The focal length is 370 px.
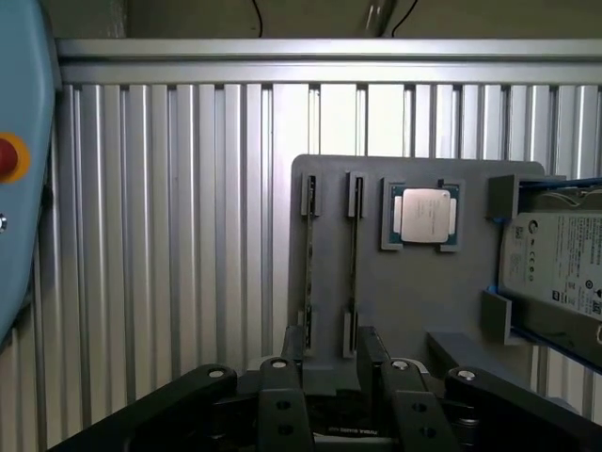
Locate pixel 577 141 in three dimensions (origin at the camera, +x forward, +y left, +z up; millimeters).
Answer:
(309, -234, 75)

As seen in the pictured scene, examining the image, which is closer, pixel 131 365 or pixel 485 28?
pixel 131 365

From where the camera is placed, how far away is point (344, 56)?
30.7 centimetres

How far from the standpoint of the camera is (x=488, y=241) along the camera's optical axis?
30.5cm

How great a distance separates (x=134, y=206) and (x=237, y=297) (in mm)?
117

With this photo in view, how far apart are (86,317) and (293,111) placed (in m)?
0.252

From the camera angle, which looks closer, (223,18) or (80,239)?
(80,239)

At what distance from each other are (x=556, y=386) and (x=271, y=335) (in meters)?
0.251

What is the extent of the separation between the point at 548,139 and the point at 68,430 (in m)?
0.488

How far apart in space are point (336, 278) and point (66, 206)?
23.9cm

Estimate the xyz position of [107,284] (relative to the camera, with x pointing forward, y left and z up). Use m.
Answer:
(0.319, 0.167, -0.047)

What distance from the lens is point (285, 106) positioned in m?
0.310

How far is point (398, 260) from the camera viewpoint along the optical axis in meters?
0.306

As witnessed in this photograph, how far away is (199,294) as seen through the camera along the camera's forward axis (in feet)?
1.040

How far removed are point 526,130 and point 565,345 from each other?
0.178 m

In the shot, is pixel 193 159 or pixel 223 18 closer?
pixel 193 159

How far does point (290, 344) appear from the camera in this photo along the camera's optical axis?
12.9 centimetres

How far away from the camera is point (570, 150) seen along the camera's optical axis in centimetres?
30.9

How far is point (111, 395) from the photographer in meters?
0.321

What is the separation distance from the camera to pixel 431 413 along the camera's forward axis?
8.0 centimetres

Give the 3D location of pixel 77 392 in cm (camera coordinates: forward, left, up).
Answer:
(32.2, 19.6, -14.2)
